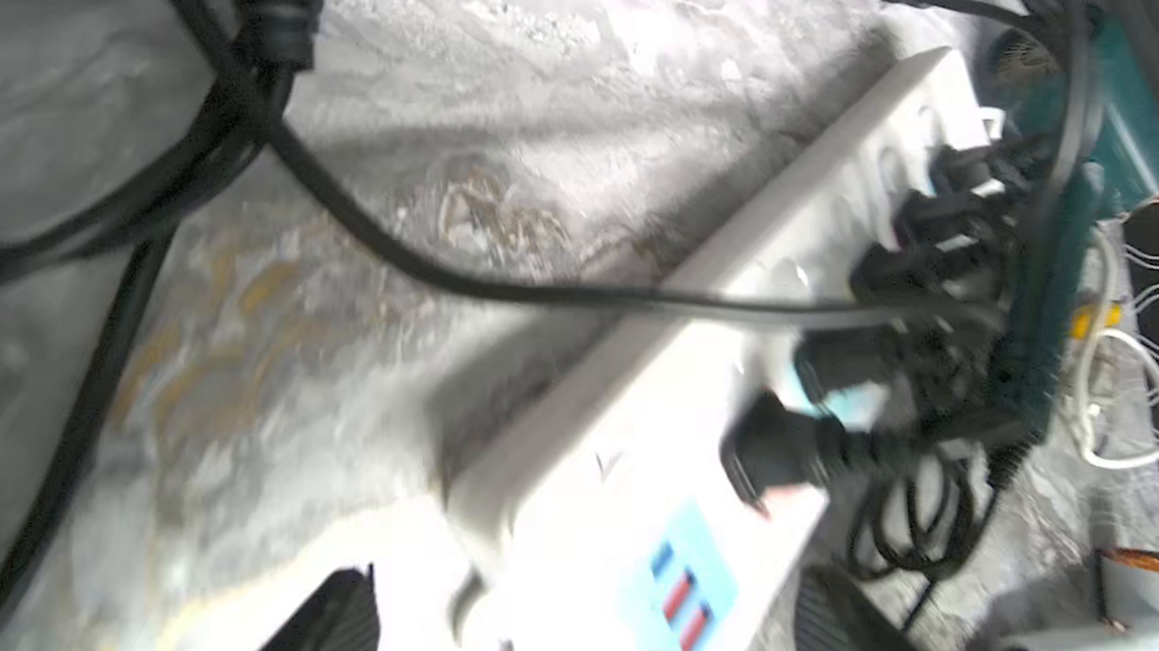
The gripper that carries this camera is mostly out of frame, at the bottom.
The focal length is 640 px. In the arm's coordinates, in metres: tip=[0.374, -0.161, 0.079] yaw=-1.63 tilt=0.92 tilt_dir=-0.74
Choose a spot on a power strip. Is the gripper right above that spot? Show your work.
Power strip: pixel (610, 497)
Spot straight below the gripper: (406, 528)
Offset right in the picture ~ 0.036 m
Offset up in the picture ~ 0.006 m
Picture right, in the arm's axes = (cos(yaw), sin(yaw)) = (cos(-1.63), sin(-1.63)) = (-0.059, -0.998)
Picture up, in the arm's axes = (-sin(yaw), cos(yaw)) = (0.998, -0.059)
Move = offset right * picture right + offset up * picture up = 0.036 * (-0.059, -0.998) + 0.006 * (0.998, -0.059) = (0.004, -0.036) m
Goal = tip + move = (0.374, -0.161) + (0.004, -0.036) = (0.378, -0.197) m
Distance to move = sqrt(0.004**2 + (-0.036)**2) = 0.036 m
Lined up (within 0.02 m)? 0.036 >= 0.02, so no
